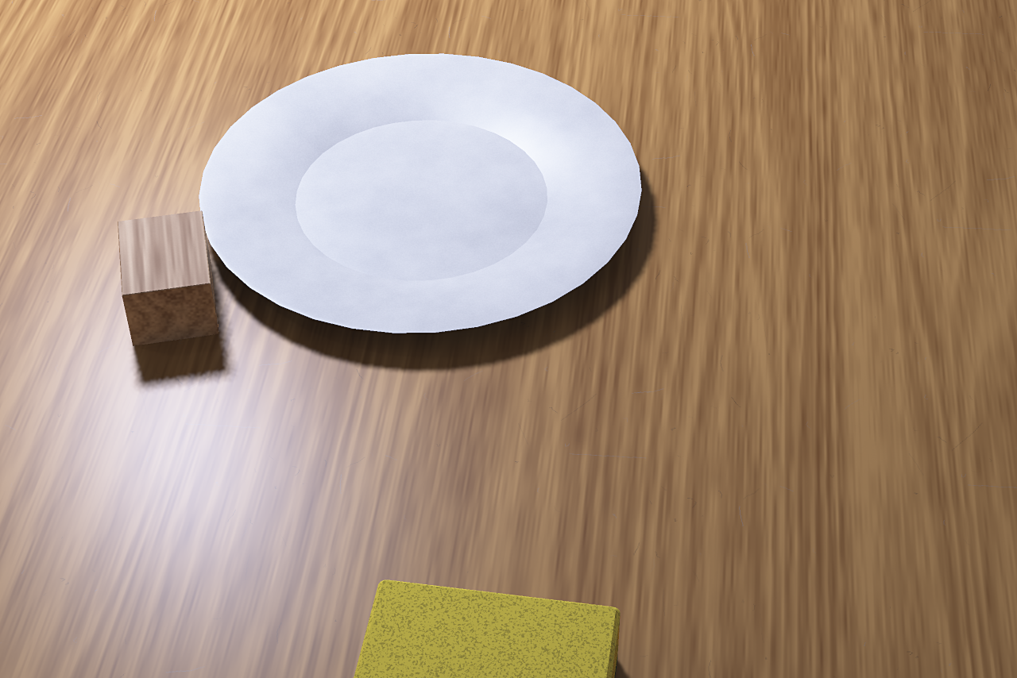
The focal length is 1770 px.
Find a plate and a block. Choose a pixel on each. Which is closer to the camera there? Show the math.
Plate: at (420, 193), depth ≈ 101.9 cm
Block: at (167, 278), depth ≈ 91.9 cm
Compare the depths: 91.9 < 101.9
Closer to the camera: block
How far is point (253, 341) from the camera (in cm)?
93.8
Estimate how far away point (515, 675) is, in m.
0.740
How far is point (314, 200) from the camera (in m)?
1.015
